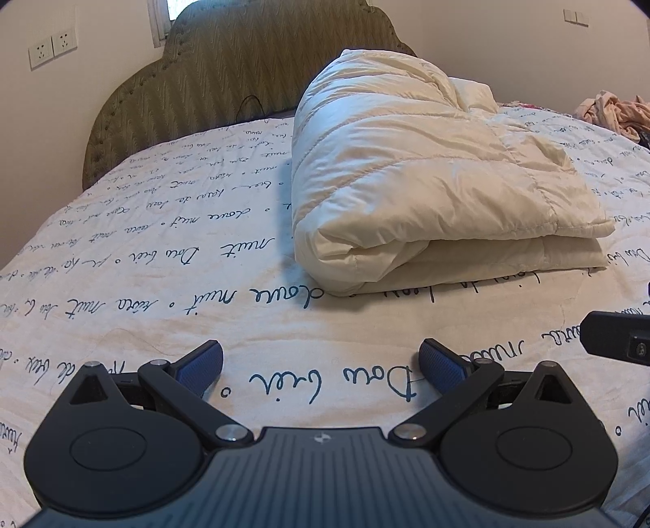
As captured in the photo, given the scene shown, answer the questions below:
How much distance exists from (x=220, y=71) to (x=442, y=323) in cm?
118.2

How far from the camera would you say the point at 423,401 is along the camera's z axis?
0.406 ft

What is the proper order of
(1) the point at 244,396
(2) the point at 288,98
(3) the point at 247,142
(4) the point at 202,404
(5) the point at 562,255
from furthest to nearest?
(2) the point at 288,98
(3) the point at 247,142
(5) the point at 562,255
(1) the point at 244,396
(4) the point at 202,404

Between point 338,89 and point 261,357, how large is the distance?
243 millimetres

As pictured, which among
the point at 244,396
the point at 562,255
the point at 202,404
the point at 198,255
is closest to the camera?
the point at 202,404

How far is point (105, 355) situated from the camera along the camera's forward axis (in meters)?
0.160

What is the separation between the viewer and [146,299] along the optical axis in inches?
8.07

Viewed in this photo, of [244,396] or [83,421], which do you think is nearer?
[83,421]

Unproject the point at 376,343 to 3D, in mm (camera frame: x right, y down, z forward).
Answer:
(29, 39, 155)

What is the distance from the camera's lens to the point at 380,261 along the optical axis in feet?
0.520

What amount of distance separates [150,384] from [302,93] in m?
1.436

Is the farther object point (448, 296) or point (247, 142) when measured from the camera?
point (247, 142)

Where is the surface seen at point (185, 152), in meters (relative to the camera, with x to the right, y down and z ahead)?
(-0.307, -0.262, 0.604)

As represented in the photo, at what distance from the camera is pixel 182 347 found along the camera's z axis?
165mm

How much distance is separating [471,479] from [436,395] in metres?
0.089

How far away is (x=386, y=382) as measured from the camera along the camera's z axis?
0.135 m

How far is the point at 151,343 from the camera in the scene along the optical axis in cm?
16.8

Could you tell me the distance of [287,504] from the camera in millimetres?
40

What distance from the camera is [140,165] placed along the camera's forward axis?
59.7cm

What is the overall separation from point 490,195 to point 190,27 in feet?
3.864

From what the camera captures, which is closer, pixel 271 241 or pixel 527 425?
pixel 527 425

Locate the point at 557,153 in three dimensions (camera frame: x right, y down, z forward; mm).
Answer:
(203, -99, 188)

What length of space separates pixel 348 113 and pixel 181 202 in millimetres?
251
